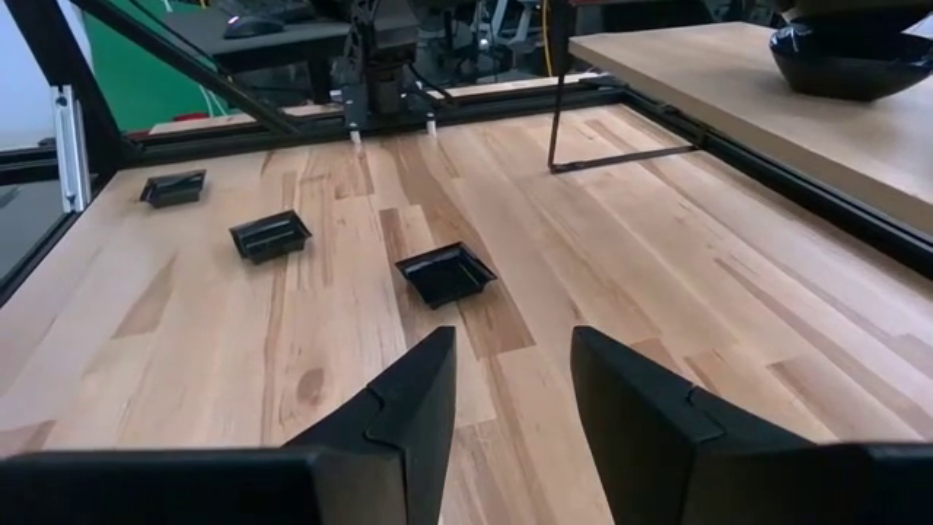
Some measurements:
Input: how far ahead along the gripper direction is the square black mini plate near (445, 271)
I need it in centimeters. Round it. Number only.
Output: 26
Input: How far to the left or right of where the gripper is pointing is the square black mini plate near (445, 271)? I need it in centimeters. Round it. Number only. Count left as positive.
Output: 4
